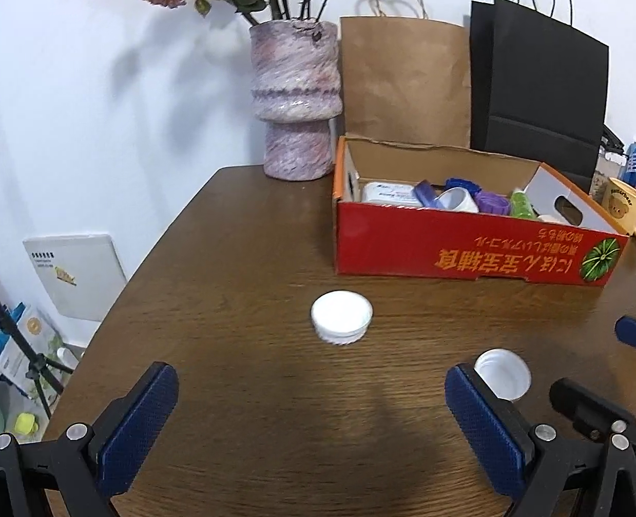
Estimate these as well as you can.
camera depth of the mottled pink vase @ (x=297, y=100): 37.7 cm
the black bag @ (x=539, y=85) range from camera: 33.9 cm
the red cardboard box @ (x=467, y=249) depth (from camera): 24.5 cm
nearer item, the brown paper bag @ (x=405, y=80) vs pixel (x=412, y=429): Pixel (x=412, y=429)
pixel (x=397, y=402) range from camera: 17.2 cm
pixel (x=88, y=107) depth: 47.5 cm
closer: pixel (x=142, y=515) or pixel (x=464, y=82): Pixel (x=142, y=515)
further back: pixel (x=419, y=400) or pixel (x=520, y=104): Pixel (x=520, y=104)
